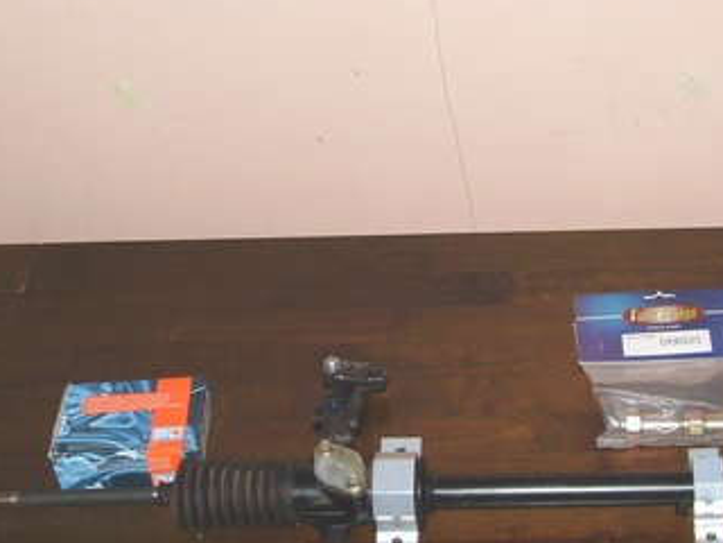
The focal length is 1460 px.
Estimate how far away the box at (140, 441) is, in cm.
127.3
